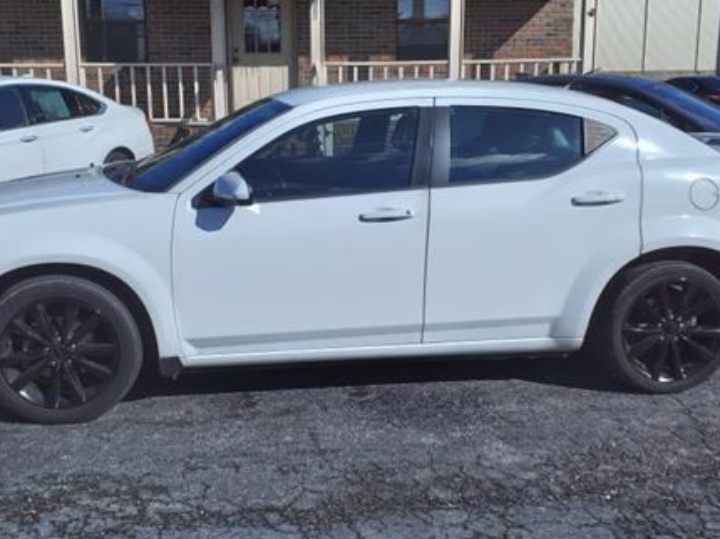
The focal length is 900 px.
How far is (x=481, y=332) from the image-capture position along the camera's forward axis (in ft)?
14.3

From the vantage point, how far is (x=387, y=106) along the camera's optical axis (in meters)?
4.30

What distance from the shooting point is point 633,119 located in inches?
176

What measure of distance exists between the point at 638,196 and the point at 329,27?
37.3ft

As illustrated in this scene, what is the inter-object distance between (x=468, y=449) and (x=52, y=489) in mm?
1726

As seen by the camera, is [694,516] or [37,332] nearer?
[694,516]

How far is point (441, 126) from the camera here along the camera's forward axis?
4.29 m

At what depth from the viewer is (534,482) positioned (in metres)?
3.64

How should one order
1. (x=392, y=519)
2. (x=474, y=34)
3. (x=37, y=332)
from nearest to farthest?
(x=392, y=519), (x=37, y=332), (x=474, y=34)

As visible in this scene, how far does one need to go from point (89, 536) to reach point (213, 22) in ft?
35.8

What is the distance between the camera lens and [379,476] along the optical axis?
369 centimetres

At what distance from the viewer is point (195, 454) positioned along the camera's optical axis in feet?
12.8

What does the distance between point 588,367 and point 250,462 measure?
2105 millimetres

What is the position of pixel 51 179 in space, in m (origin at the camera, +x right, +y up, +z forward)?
(-1.62, 0.47, 4.68)

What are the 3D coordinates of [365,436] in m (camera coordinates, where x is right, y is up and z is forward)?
(0.02, -0.74, 4.07)

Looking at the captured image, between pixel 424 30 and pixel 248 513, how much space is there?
12.9m

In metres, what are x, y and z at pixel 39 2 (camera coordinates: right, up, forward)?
(-5.19, 4.32, 14.33)

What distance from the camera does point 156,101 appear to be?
14732 mm

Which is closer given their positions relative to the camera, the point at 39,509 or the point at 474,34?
the point at 39,509

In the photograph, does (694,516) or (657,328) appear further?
(657,328)

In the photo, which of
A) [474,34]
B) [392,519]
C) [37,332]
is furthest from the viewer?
[474,34]

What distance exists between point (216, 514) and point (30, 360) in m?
1.28

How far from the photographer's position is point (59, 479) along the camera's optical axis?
365 cm
